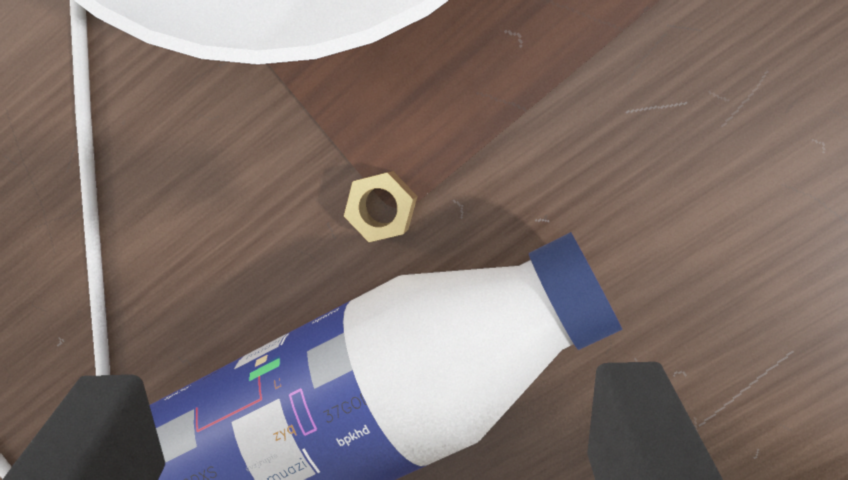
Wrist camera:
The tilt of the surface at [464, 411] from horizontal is 33 degrees.
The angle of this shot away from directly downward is 12 degrees.
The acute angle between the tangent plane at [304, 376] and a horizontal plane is 39 degrees.
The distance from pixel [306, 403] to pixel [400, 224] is 2.4 in.
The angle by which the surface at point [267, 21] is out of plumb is 35 degrees.
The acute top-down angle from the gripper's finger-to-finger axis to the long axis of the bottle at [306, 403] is 27 degrees.
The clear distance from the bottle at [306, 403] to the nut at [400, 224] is 0.5 in.
